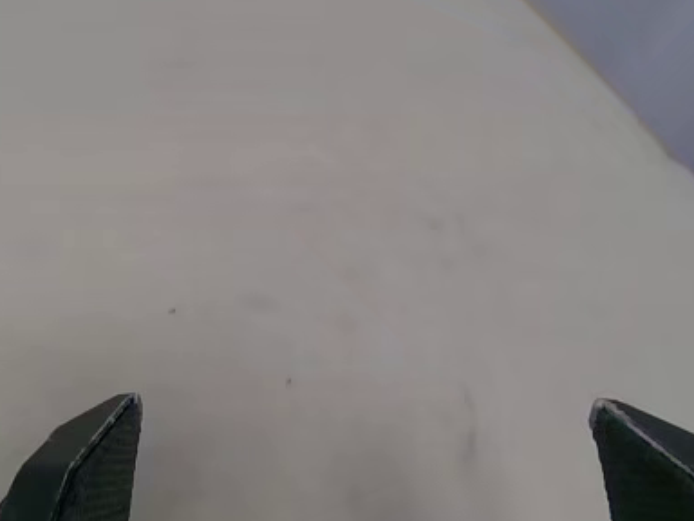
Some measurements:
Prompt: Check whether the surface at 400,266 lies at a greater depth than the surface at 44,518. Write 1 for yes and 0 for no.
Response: 1

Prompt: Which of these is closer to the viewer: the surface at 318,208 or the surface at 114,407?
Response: surface at 114,407

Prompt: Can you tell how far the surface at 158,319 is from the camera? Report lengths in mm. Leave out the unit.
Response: 184

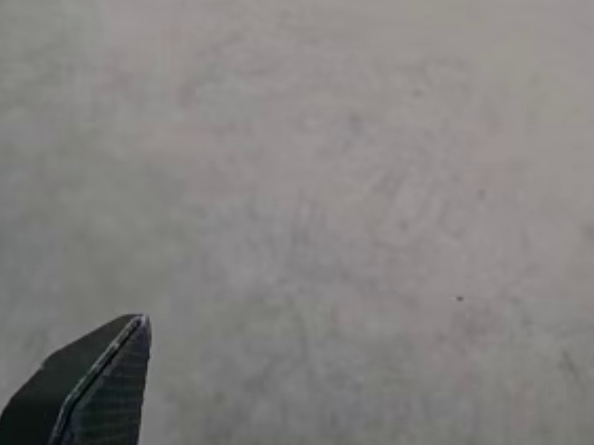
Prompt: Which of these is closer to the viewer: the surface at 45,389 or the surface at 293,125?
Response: surface at 45,389

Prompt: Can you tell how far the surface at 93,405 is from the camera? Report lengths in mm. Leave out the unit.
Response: 85

